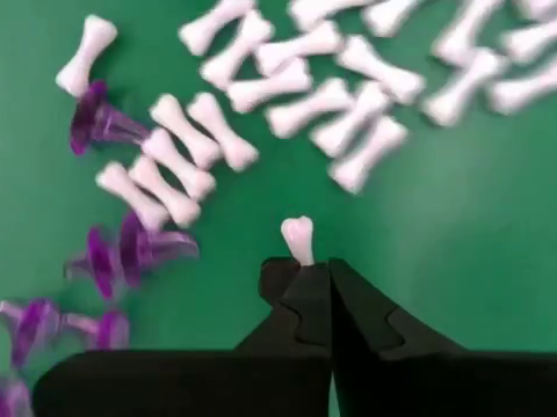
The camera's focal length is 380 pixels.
[request] What is the distance between the camera and the surface at [17, 39] (m)? No need to be exact. Leave out the unit.
[reply] 0.12
[request] What is the distance between the camera and the surface at [226, 346] (m)? No need to be exact. Leave out the unit.
[reply] 0.12
[request] What is the distance between the camera and the surface at [238, 188] (m)? No need to be exact. Leave out the unit.
[reply] 0.12
[request] What is the distance between the camera and the surface at [241, 294] (m)? No need to be exact. Leave out the unit.
[reply] 0.12
[request] What is the distance between the camera and the surface at [239, 65] (m)? No need to be exact. Leave out the unit.
[reply] 0.12
